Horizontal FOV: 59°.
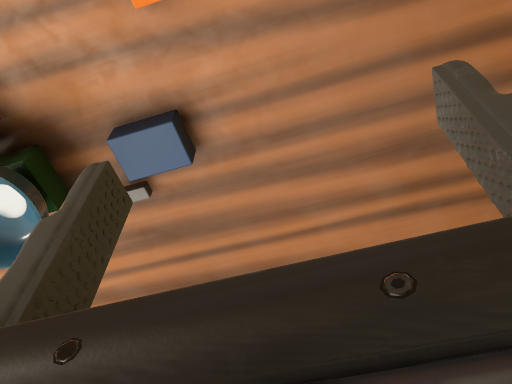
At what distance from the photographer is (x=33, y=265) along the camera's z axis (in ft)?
0.384

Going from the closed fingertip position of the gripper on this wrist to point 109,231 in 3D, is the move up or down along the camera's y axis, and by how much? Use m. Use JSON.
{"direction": "down", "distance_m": 0.030}

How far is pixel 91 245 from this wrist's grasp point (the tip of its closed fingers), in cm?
6.6

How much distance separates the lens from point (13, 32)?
40.2 centimetres

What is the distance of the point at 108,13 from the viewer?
1.283 ft

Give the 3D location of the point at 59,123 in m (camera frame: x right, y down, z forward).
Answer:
(-0.196, -0.068, 0.452)

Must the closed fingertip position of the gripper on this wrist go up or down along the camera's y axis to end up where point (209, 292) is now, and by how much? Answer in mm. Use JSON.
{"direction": "down", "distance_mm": 33}

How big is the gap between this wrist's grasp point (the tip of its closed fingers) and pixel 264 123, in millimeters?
298

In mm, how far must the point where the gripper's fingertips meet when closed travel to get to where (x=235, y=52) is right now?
277

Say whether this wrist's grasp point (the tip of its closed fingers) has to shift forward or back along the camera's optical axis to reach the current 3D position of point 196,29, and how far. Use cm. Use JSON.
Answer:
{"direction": "forward", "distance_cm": 24.2}

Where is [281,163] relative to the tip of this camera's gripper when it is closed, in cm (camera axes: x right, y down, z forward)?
(2.3, -1.3, 31.9)

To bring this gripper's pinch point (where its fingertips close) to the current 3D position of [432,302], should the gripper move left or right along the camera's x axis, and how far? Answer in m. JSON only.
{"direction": "right", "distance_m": 0.018}

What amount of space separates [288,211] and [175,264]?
161 millimetres

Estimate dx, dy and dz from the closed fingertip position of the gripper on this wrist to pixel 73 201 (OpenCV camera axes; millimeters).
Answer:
(-61, 20, -14)

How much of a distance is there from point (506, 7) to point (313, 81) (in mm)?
171

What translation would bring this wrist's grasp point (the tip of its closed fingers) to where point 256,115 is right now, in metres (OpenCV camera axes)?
(-0.003, -0.058, 0.289)

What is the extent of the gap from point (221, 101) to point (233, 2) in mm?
91

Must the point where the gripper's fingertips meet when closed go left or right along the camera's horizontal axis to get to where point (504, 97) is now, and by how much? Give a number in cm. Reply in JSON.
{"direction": "right", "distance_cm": 5.7}

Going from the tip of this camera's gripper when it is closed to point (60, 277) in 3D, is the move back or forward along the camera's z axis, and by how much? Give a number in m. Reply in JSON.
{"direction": "back", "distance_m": 0.035}

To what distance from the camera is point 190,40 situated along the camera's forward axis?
0.403 m
